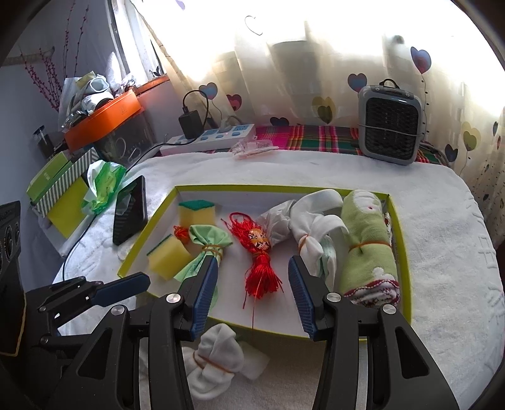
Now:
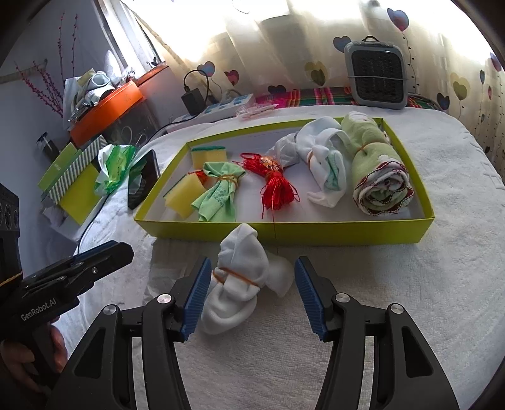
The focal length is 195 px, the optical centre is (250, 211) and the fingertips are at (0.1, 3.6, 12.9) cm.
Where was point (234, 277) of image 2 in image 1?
[212, 366]
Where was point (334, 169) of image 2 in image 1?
[325, 269]
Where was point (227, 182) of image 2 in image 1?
[212, 254]
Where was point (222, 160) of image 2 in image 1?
[210, 222]
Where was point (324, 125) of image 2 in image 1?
[324, 201]
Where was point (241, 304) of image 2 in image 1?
[217, 385]
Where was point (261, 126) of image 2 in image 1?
[255, 186]
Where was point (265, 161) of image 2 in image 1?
[254, 236]
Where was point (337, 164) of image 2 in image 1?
[328, 268]
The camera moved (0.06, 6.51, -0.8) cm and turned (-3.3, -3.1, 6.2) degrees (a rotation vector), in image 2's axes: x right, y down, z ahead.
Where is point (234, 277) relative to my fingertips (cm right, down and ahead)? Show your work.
Match in image 1: (212, 366)
Lens distortion: too large to triangulate
Depth by eye: about 12.0 cm
Right of the camera: about -1.1 cm
Down from the camera: about 4.2 cm
From the fingertips = (right, down, depth) - fingertips = (-1.1, 4.2, 12.0) - (0.1, 3.6, 12.9) = (-1.2, 0.6, -0.9) cm
Between the fingers? yes
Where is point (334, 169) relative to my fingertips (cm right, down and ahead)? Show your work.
Match in image 1: (325, 269)
Lens distortion: too large to triangulate
Depth by eye: about 14.4 cm
Right of the camera: about 6.8 cm
Down from the camera: about -3.4 cm
From the fingertips = (right, down, depth) - fingertips = (6.8, -3.4, 14.4) - (0.1, 3.6, 12.9) = (6.7, -7.0, 1.5) cm
Between the fingers? no
